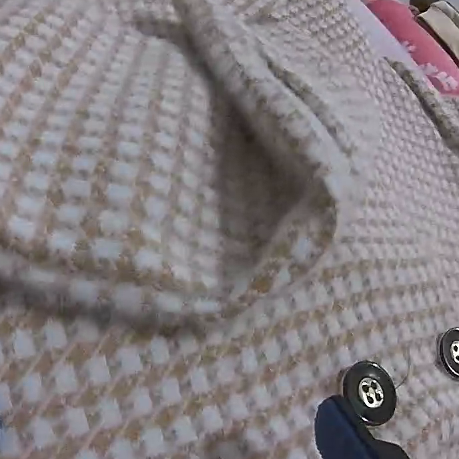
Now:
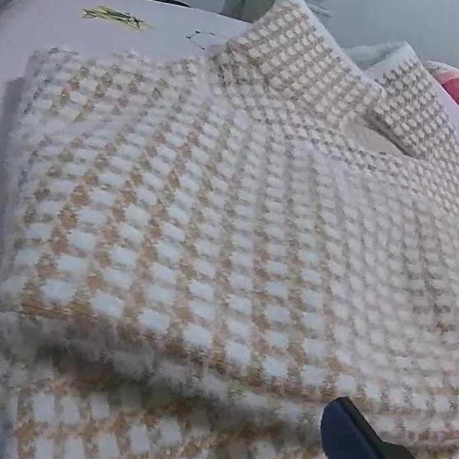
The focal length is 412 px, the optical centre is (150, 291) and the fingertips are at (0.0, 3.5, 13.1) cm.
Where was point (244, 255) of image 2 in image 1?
[56, 134]
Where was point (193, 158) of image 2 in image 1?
[26, 47]
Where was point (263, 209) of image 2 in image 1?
[94, 91]
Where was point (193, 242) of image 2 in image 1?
[2, 125]
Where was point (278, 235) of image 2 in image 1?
[103, 113]
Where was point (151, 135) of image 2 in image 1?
out of view
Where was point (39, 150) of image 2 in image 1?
out of view
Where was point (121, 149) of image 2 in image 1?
out of view
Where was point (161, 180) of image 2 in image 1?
out of view
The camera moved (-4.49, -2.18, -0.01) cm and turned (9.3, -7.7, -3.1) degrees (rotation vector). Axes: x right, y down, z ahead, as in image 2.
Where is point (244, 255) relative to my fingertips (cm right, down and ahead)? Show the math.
Same point in image 1: (56, 134)
Lens distortion: noticeable, but triangulation still works here
Without the rotation = (56, 134) rotated by (-9.3, 7.7, 3.1) degrees = (122, 206)
Shift in x = 122 − 244 = -122 px
Pixels from centre = 122 − 150 = -28 px
Depth = (focal length × move right − pixels from centre × move ahead) / shift = (412 × (-4.49) − (-28) × (-0.01)) / (-122) = (-1849.88 − 0.28) / (-122) = -1850.16 / (-122) = 15.2 cm
Right of the camera = (x − centre x) × depth / focal length = (244 − 150) × 15.2 / 412 = 3.5 cm
Down from the camera = (y − centre y) × depth / focal length = (255 − 291) × 15.2 / 412 = -1.3 cm
Offset = (right, down, depth) − fingertips = (3.5, -1.3, 15.2) − (0.0, 3.5, 13.1) = (3.5, -4.8, 2.1) cm
Between the fingers? no
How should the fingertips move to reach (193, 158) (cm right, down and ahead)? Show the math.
Same point in image 1: (26, 47)
Lens distortion: too large to triangulate
Depth by eye ≈ 16.6 cm
Right of the camera ≈ 1.8 cm
Down from the camera ≈ -5.6 cm
Offset = (right, down, depth) − fingertips = (1.8, -5.6, 16.6) − (0.0, 3.5, 13.1) = (1.8, -9.1, 3.5) cm
Between the fingers? no
